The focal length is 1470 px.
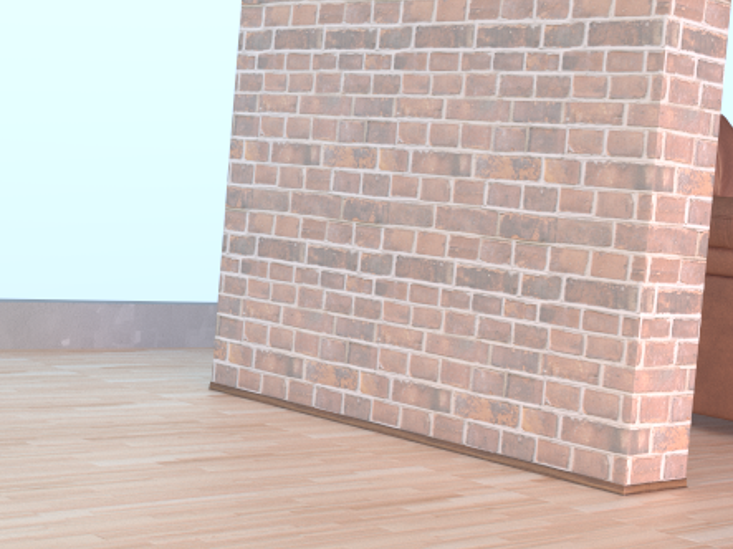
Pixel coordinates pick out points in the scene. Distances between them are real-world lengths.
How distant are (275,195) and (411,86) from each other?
548mm

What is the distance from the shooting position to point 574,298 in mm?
2973

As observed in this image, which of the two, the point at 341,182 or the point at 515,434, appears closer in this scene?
the point at 515,434

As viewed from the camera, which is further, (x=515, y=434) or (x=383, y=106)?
(x=383, y=106)

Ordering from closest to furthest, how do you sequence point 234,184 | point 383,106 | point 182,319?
point 383,106 < point 234,184 < point 182,319

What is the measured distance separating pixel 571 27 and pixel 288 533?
4.08 feet

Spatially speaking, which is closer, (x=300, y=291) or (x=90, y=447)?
(x=90, y=447)

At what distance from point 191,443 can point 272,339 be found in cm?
67

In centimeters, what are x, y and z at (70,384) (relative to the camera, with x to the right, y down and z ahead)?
(-74, 28, 383)

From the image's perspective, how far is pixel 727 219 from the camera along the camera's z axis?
11.9 ft

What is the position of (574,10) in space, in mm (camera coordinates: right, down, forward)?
(427, -543, 2993)

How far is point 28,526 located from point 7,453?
586mm

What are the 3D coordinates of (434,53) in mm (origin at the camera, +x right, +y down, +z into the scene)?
(153, -497, 3313)

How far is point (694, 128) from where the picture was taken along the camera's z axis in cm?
289

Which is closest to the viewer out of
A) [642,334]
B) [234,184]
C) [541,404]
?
[642,334]

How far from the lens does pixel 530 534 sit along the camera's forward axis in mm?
2462

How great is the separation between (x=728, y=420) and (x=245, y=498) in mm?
1897

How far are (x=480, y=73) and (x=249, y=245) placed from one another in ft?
2.96

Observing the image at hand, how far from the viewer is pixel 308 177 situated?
3644mm

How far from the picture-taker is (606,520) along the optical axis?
2.62m

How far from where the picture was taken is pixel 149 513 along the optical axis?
2.44 m

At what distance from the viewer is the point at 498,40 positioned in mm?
3160

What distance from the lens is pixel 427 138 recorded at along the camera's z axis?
332 cm
